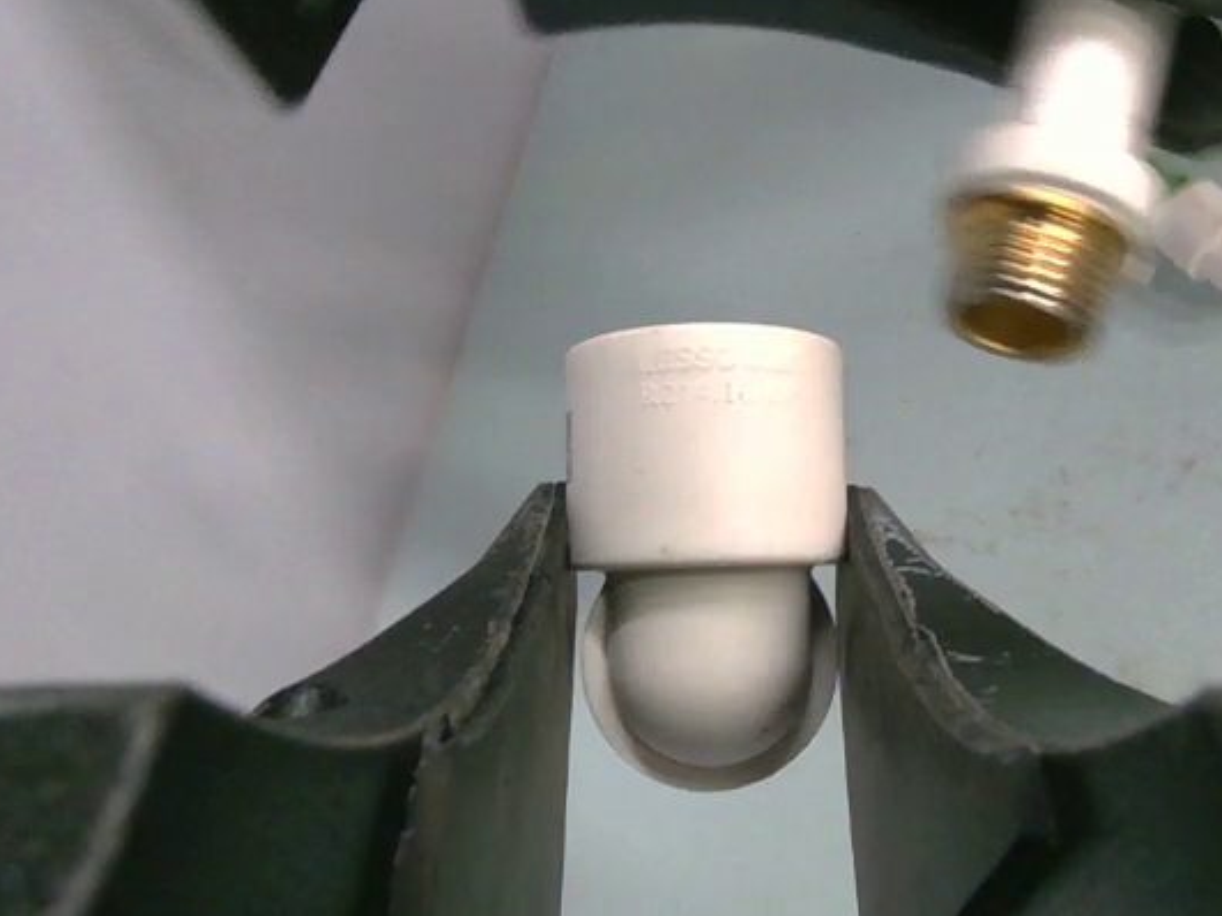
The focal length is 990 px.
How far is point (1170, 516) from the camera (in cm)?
44.7
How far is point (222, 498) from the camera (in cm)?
67.2
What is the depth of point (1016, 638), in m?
0.089
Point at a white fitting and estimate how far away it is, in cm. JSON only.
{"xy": [707, 429], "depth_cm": 11.9}
